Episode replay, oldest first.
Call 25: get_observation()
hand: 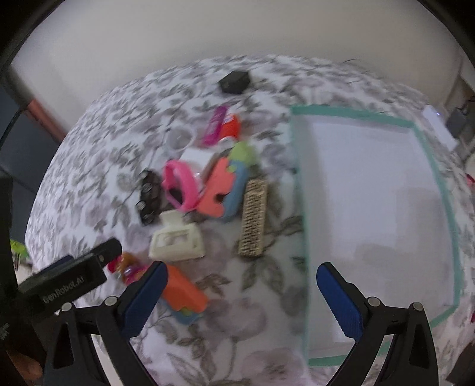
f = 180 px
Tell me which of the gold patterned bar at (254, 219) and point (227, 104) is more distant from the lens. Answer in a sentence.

Point (227, 104) is deeper.

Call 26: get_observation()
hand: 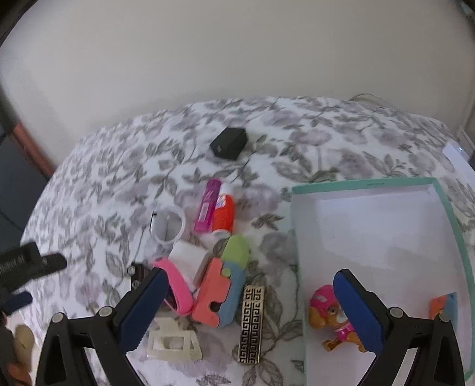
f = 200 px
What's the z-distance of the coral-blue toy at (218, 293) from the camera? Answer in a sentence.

Its depth is about 0.183 m.

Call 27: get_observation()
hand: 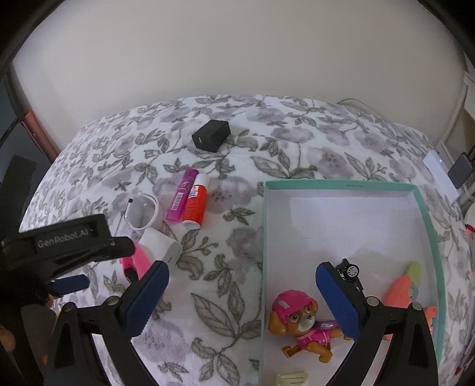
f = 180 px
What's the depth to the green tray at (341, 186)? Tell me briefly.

Estimated at 0.200 m.

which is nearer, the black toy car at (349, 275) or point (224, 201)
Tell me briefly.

Going with the black toy car at (349, 275).

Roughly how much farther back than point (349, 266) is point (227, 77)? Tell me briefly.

0.243 m farther.

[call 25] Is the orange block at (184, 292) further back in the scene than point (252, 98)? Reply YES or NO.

NO

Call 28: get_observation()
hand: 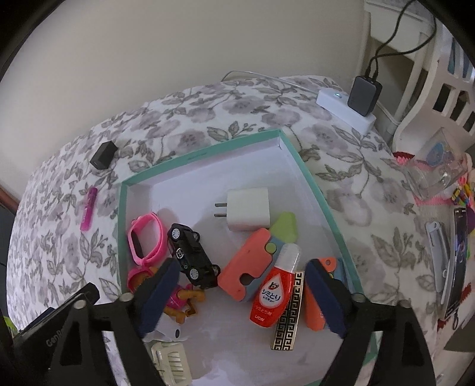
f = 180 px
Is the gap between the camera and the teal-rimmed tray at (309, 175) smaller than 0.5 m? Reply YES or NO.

YES

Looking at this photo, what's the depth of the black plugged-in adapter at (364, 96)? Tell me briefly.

Approximately 0.206 m.

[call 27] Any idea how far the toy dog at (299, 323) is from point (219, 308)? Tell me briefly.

Roughly 0.084 m in a straight line.

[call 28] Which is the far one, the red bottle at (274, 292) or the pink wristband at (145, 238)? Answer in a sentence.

That would be the pink wristband.

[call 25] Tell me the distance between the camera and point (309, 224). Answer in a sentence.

The depth is 0.184 m.

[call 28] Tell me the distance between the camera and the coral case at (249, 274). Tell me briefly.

Estimated at 0.163 m.

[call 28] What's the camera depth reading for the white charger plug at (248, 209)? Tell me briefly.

Close to 0.183 m.

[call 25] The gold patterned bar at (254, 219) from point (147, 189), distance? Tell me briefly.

Just about 0.137 m.

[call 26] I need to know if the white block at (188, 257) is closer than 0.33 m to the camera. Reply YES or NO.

YES

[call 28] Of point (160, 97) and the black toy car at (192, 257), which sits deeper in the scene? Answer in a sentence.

That would be point (160, 97).

